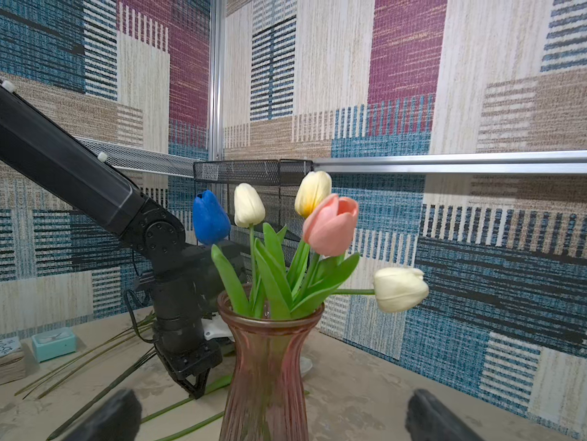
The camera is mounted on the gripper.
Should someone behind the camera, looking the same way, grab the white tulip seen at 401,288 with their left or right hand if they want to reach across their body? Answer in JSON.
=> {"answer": "left"}
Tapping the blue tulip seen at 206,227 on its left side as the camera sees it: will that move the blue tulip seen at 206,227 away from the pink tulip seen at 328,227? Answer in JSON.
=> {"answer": "no"}
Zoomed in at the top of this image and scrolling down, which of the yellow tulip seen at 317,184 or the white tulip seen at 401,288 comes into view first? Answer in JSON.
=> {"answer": "the yellow tulip"}
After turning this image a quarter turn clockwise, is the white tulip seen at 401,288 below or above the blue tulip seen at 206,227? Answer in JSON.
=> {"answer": "below"}
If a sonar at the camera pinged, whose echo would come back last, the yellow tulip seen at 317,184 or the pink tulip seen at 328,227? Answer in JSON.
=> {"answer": "the yellow tulip"}
